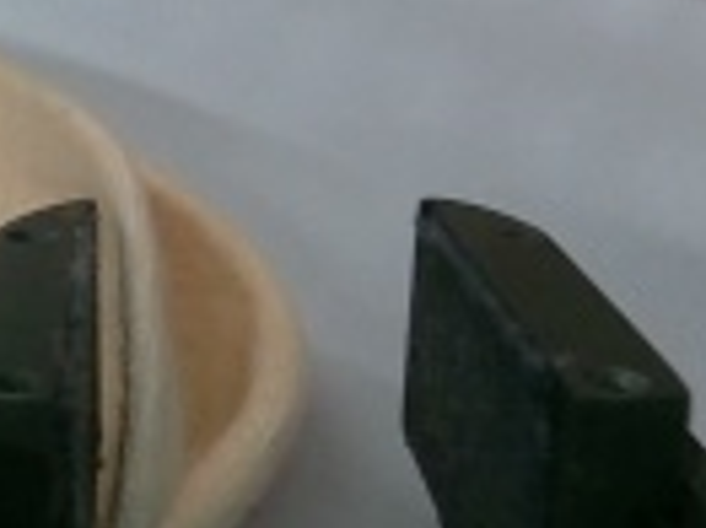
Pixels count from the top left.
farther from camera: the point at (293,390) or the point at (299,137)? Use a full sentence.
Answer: In this photo, of the point at (293,390) and the point at (299,137), the more distant one is the point at (299,137).
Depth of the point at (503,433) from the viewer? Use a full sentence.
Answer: The picture puts the point at (503,433) at a depth of 8.4 centimeters.
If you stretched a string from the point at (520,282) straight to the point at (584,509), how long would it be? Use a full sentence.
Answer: distance from the point at (520,282) to the point at (584,509) is roughly 1.8 centimeters
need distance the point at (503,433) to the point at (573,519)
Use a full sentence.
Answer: The 3D distance between the point at (503,433) and the point at (573,519) comes to 0.9 centimeters.
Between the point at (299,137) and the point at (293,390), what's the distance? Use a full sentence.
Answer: From the point at (299,137) to the point at (293,390) it is 3.8 centimeters.
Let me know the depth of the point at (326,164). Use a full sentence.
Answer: The camera sees the point at (326,164) at a depth of 14.3 centimeters.
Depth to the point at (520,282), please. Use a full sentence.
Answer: The distance between the lens and the point at (520,282) is 8.8 centimeters.
